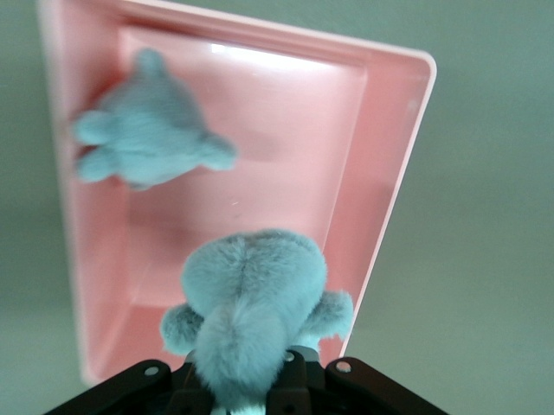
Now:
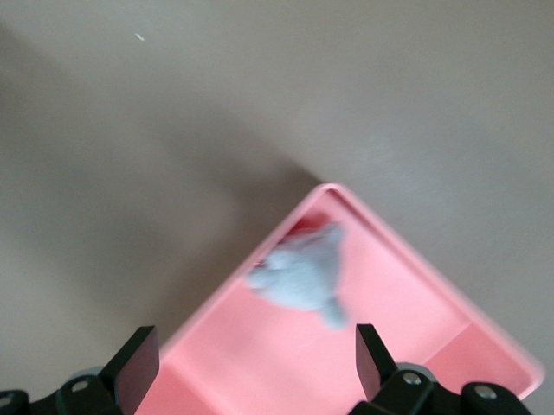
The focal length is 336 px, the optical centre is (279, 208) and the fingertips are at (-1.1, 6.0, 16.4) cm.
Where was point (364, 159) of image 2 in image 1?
out of view
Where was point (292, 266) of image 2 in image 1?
[119, 129]
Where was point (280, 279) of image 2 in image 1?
[120, 152]
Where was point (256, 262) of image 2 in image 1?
[74, 151]
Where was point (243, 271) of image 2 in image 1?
[67, 169]
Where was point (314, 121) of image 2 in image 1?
out of view
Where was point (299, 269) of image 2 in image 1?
[131, 127]
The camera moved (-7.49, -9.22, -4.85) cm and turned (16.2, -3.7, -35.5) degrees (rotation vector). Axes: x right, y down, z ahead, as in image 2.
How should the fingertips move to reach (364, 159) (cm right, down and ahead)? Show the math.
Same point in image 1: out of view, so can't triangulate
Depth by eye ≈ 35.6 cm
Right of the camera = (x - centre x) · depth / focal length = (364 - 279) · 35.6 / 336 = 9.0 cm
Down from the camera = (y - centre y) · depth / focal length = (159 - 208) · 35.6 / 336 = -5.2 cm
Offset = (right, down, depth) - fingertips = (9.0, -5.2, 35.6) - (-1.1, 6.0, 16.4) = (10.1, -11.2, 19.2) cm
If I closed now, would that point be between the fingertips? no
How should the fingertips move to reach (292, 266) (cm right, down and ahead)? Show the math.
Same point in image 1: (119, 129)
Lens distortion: small
Without the rotation = (119, 129) rotated by (-16.2, 3.7, 35.5) degrees = (194, 155)
Parallax in y = 155 - 266 = -111 px
Pixels from centre = 155 - 208 = -53 px
Depth = (focal length · move down - pixels from centre · move ahead) / parallax = (336 · (-9.22) - (-53) · (-4.85)) / (-111) = (-3097.92 - 257.05) / (-111) = -3354.97 / (-111) = 30.2 cm
Right of the camera = (x - centre x) · depth / focal length = (292 - 279) · 30.2 / 336 = 1.2 cm
Down from the camera = (y - centre y) · depth / focal length = (266 - 208) · 30.2 / 336 = 5.2 cm
Offset = (right, down, depth) - fingertips = (1.2, 5.2, 30.2) - (-1.1, 6.0, 16.4) = (2.3, -0.8, 13.8) cm
If I closed now, would that point be between the fingertips? no
